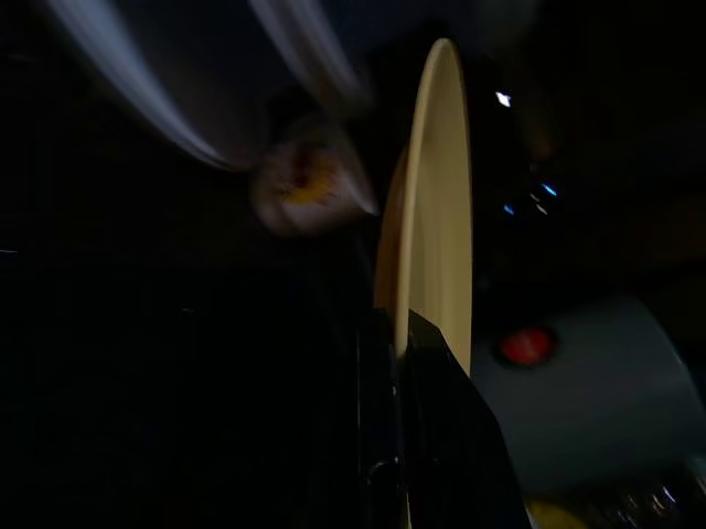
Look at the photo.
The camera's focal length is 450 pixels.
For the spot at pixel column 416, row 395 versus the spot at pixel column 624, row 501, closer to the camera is the spot at pixel column 416, row 395.
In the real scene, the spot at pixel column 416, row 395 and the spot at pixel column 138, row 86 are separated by 244 millimeters, point to point.
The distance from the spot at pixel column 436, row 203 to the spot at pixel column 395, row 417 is 171 millimeters.
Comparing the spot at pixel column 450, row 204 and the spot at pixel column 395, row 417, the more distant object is the spot at pixel column 450, row 204.
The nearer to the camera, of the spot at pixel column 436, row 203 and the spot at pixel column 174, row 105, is the spot at pixel column 436, row 203.
